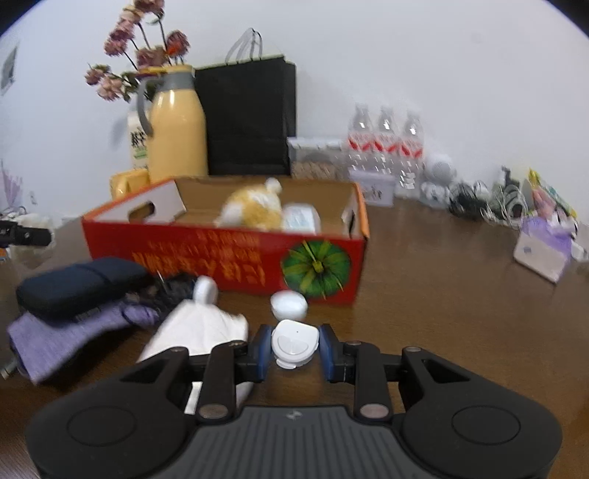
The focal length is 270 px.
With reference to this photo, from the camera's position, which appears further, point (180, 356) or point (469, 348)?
point (469, 348)

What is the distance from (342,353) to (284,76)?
58.7 centimetres

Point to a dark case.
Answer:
[81, 284]

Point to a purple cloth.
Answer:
(63, 339)

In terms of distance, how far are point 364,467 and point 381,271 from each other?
11.33 inches

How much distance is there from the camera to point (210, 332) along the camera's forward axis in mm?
186

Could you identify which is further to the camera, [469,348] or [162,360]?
[469,348]

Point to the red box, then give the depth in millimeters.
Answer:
(206,254), 243 millimeters

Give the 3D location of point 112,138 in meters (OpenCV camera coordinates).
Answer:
(-0.675, -0.470, 0.766)

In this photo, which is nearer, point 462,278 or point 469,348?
point 469,348

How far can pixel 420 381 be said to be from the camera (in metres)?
0.07

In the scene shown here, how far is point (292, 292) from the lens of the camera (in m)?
0.25

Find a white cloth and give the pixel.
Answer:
(199,328)

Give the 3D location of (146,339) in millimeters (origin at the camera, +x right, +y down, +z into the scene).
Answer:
(-124, 62, 199)

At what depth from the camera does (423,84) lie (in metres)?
0.51

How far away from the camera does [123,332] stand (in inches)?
8.01

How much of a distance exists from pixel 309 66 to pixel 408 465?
2.466 feet

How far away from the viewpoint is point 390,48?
487 mm

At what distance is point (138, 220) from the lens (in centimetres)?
37.0

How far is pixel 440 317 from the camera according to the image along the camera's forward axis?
0.772ft

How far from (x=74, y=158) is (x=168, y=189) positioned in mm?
924
